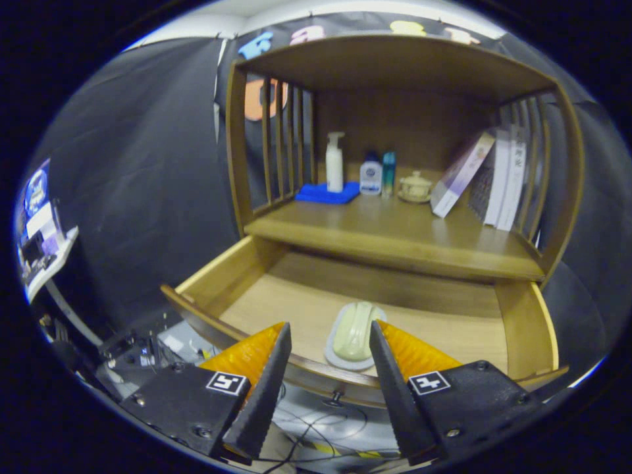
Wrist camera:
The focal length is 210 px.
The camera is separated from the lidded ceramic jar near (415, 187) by 457 mm.
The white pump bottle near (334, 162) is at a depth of 522 mm.
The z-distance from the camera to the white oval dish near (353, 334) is 238 mm.
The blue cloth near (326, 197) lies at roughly 507 mm from the camera.
